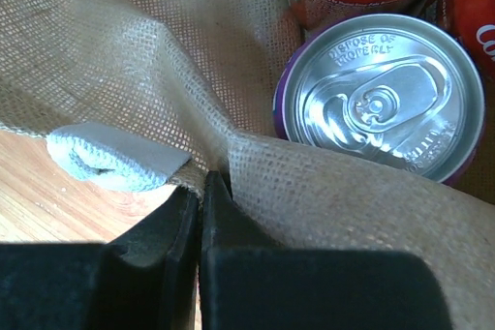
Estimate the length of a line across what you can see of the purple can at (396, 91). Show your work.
Real span ≈ 5.6 cm
Endpoints: (289, 62), (485, 116)
Span in the image = √((485 - 289)² + (116 - 62)²) = 203 px
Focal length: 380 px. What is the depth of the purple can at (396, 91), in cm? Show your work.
Distance = focal length × real span / span in the image = 380 × 5.6 / 203 = 10.5 cm
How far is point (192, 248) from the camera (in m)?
0.083
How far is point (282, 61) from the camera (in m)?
0.209
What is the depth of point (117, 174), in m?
0.109
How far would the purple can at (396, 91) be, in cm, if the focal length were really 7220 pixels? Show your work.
Distance = focal length × real span / span in the image = 7220 × 5.6 / 203 = 199.2 cm
